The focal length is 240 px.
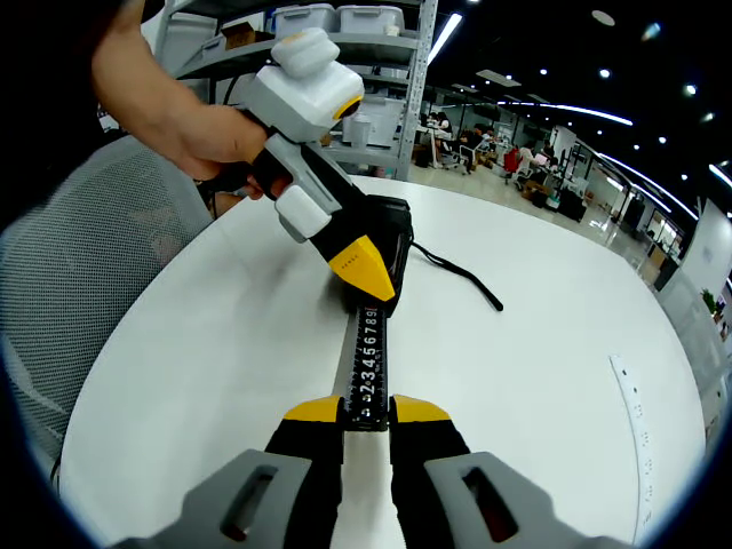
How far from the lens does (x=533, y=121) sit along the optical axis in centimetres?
392.6

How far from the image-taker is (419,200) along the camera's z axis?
442 mm

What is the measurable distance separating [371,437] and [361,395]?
0.131ft

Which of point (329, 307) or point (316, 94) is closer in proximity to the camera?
point (316, 94)

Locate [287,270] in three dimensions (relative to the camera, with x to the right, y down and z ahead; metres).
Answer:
(-0.085, -0.015, 0.244)

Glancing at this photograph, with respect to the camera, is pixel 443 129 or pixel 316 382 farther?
pixel 443 129

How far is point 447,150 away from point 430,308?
4.661 metres

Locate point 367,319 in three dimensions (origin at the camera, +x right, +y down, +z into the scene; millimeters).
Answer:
(-1, 25, 172)

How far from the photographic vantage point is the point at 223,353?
0.160 metres

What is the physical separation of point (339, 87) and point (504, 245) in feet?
1.137

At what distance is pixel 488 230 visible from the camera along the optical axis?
390 millimetres

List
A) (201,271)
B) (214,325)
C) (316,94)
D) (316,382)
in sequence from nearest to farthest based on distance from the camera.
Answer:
(316,94)
(316,382)
(214,325)
(201,271)

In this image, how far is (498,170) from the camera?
4366mm

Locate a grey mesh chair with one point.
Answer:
[68, 286]

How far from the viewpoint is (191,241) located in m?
0.266

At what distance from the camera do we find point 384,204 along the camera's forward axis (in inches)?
7.07

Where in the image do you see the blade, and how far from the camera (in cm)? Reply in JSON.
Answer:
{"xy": [370, 359], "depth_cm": 14.0}

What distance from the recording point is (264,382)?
150 mm

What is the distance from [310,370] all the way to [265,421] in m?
0.051
